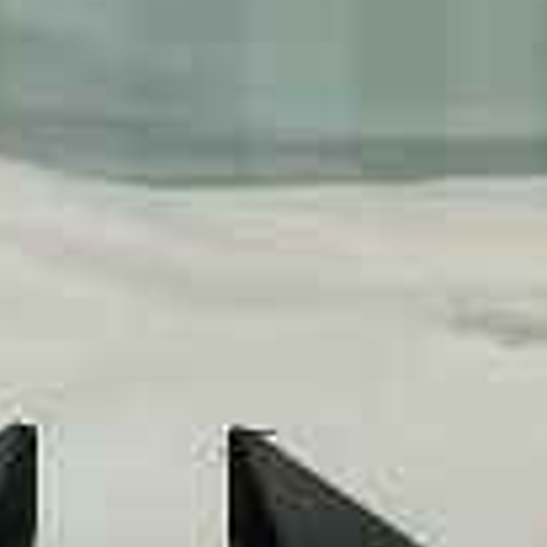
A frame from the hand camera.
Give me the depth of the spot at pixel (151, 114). 35.2 centimeters
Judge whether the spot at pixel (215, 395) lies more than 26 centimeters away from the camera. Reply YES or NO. YES
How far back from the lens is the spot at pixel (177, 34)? 35.8 centimeters
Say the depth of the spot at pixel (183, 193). 35.6 centimeters
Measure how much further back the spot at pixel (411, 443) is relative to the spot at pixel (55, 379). 6.6 centimeters
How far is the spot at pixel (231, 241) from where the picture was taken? 36.4 centimeters
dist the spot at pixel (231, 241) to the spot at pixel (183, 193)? 2.0 centimeters
